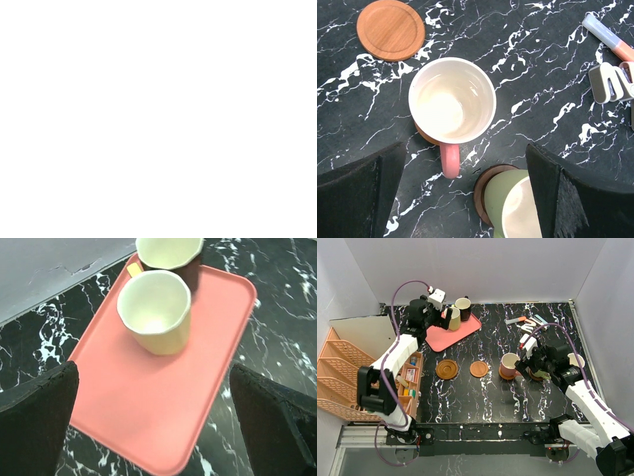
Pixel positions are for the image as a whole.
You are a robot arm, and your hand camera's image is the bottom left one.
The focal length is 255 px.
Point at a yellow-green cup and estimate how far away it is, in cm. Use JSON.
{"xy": [155, 311], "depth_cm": 33.2}
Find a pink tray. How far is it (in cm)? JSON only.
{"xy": [148, 417], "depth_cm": 34.8}
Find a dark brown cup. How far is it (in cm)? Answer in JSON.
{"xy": [170, 242], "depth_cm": 34.6}
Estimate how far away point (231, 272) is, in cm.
41.1
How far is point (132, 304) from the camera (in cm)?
29.8
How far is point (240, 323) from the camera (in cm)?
37.2
